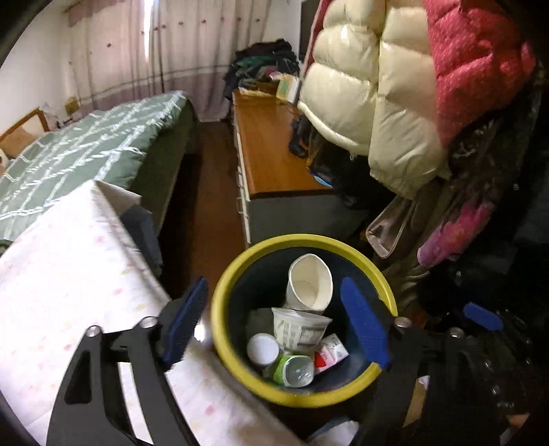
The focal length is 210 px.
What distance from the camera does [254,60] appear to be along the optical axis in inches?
61.58

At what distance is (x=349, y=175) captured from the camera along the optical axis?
15.52 inches

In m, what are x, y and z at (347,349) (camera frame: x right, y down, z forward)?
(0.125, 0.204, 0.290)

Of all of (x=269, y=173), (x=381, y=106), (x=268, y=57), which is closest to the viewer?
(x=381, y=106)

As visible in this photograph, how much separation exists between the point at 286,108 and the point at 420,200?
1.185 meters

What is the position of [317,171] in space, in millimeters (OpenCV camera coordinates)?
(142, -173, 638)

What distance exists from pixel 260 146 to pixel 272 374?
756 mm

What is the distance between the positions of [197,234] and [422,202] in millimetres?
1227

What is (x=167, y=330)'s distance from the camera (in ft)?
0.214

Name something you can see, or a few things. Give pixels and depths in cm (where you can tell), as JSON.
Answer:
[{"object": "white dotted cloth", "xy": [69, 268]}, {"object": "paper cup", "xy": [311, 285], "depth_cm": 30.6}, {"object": "printed tub", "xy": [299, 329], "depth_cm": 25.7}, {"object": "small red-and-white carton", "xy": [329, 353], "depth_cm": 27.3}, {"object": "green cup", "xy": [295, 369], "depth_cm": 25.3}, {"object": "white lidded container", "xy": [263, 348], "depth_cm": 28.8}]

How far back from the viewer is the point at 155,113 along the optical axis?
3.546 ft

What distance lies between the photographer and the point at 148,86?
1.934 meters

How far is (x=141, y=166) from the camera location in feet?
2.484

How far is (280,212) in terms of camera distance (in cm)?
63.5

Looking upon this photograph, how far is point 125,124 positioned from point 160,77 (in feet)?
5.211

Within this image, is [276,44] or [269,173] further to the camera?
[276,44]

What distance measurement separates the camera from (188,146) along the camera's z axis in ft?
6.217

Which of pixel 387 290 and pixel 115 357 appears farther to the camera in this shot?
pixel 387 290
